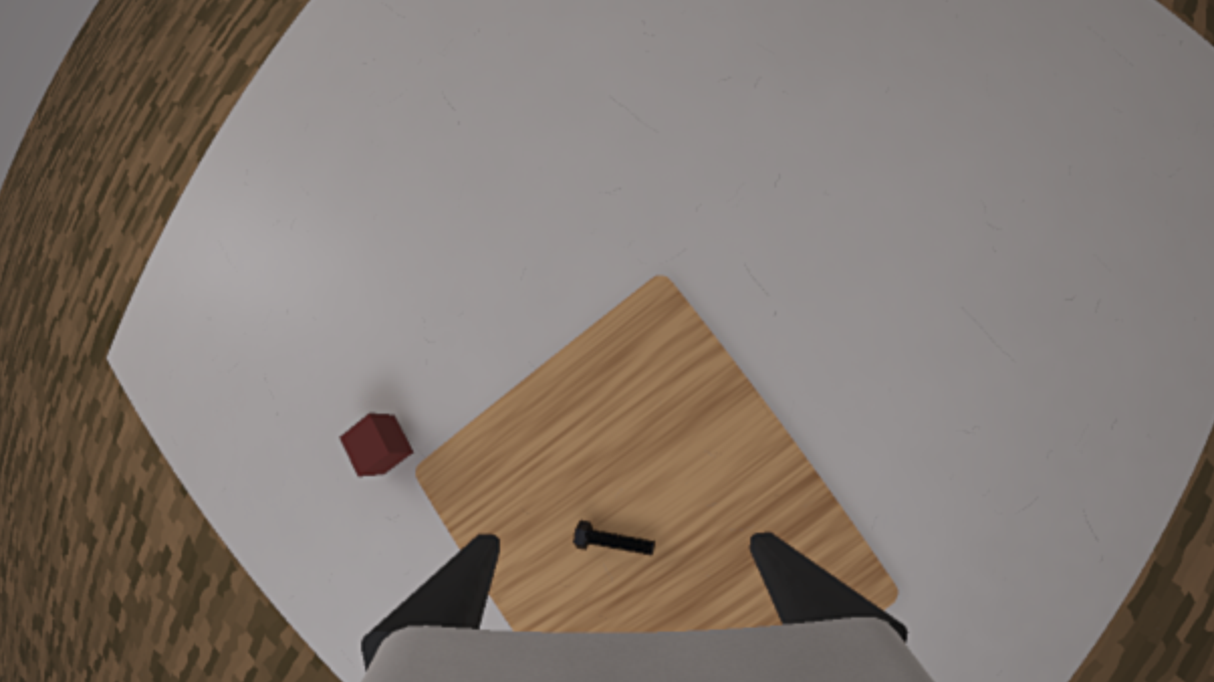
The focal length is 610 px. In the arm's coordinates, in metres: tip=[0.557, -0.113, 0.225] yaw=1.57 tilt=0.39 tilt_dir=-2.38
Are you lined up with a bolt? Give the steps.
Bolt: at (610, 539)
Where the gripper would land: (703, 481)
Error right in the image ~ -0.063 m
Error up in the image ~ -0.041 m
Image right, in the arm's axes = (cos(yaw), sin(yaw)) = (cos(1.57), sin(1.57)) = (0.001, 1.000)
Image up, in the arm's axes = (-sin(yaw), cos(yaw)) = (-1.000, 0.001)
Move = error right * image right + error up * image up = -0.063 * (0.001, 1.000) + (-0.041) * (-1.000, 0.001) = (0.041, -0.063) m
Target = tip + move = (0.557, -0.113) + (0.041, -0.063) = (0.598, -0.176) m
Length of the move = sqrt(0.041**2 + (-0.063)**2) = 0.075 m
Lined up (within 0.02 m)? 0.075 >= 0.02, so no
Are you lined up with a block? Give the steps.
Block: at (376, 444)
Where the gripper would land: (703, 481)
Error right in the image ~ -0.245 m
Error up in the image ~ 0.021 m
Image right, in the arm's axes = (cos(yaw), sin(yaw)) = (cos(1.57), sin(1.57)) = (0.001, 1.000)
Image up, in the arm's axes = (-sin(yaw), cos(yaw)) = (-1.000, 0.001)
Move = error right * image right + error up * image up = -0.245 * (0.001, 1.000) + 0.021 * (-1.000, 0.001) = (-0.021, -0.245) m
Target = tip + move = (0.557, -0.113) + (-0.021, -0.245) = (0.536, -0.358) m
Length of the move = sqrt((-0.021)**2 + (-0.245)**2) = 0.246 m
Lined up (within 0.02 m)? 0.246 >= 0.02, so no
